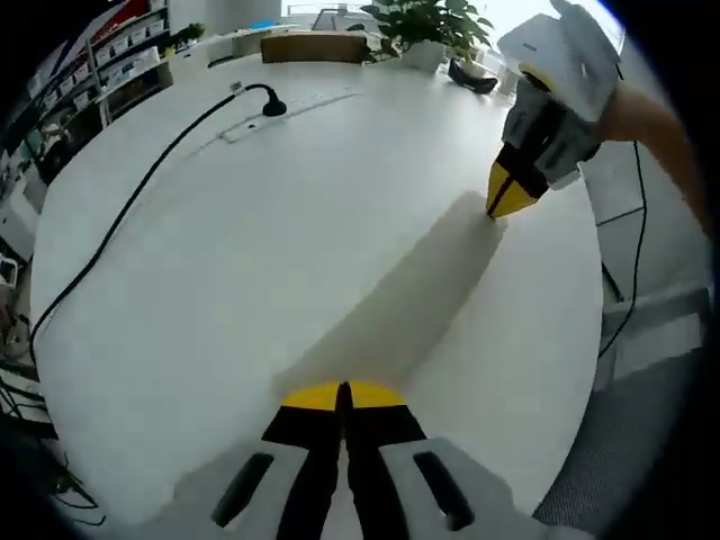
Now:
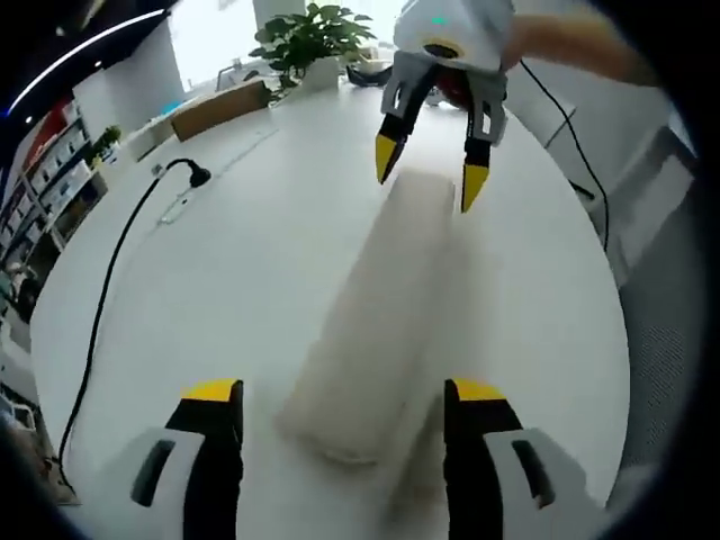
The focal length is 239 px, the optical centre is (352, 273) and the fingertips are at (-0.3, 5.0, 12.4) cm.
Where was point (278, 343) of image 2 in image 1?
[300, 310]
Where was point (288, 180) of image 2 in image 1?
[361, 150]
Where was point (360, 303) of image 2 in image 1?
[390, 304]
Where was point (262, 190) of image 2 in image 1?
[333, 148]
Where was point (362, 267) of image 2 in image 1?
[403, 269]
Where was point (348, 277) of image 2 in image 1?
[387, 274]
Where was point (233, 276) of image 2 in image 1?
[279, 223]
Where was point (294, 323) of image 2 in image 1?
[322, 296]
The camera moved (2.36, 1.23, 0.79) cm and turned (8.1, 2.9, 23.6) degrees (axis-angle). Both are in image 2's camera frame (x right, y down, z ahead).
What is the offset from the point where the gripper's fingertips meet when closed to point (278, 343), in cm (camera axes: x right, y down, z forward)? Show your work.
In image 1: (300, 310)
Lens distortion: too large to triangulate
Depth: about 14.9 cm
Right of the camera: about -5.0 cm
Down from the camera: about 4.7 cm
From the fingertips = (right, down, depth) - fingertips = (-5.0, 4.7, 14.9) - (-0.3, 5.0, 12.4) = (-4.7, -0.3, 2.5) cm
Between the fingers? no
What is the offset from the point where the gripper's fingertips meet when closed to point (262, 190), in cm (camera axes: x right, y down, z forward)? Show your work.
In image 1: (333, 148)
Lens distortion: too large to triangulate
Depth: about 25.7 cm
Right of the camera: about -10.7 cm
Down from the camera: about -9.8 cm
From the fingertips = (right, down, depth) - fingertips = (-10.7, -9.8, 25.7) - (-0.3, 5.0, 12.4) = (-10.4, -14.8, 13.3) cm
Between the fingers? no
